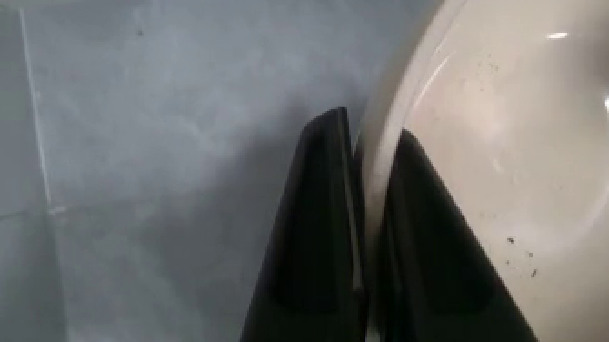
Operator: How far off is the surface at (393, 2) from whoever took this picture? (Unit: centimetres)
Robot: I'd say 71.5 centimetres.
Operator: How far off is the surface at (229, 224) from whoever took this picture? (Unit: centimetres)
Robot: I'd say 73.3 centimetres.
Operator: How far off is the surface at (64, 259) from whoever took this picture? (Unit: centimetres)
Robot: I'd say 73.5 centimetres.
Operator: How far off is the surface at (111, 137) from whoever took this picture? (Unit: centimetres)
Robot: I'd say 72.5 centimetres.
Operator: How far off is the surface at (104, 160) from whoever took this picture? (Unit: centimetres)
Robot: I'd say 72.7 centimetres.
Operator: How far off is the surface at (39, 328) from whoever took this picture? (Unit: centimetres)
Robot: I'd say 67.6 centimetres.
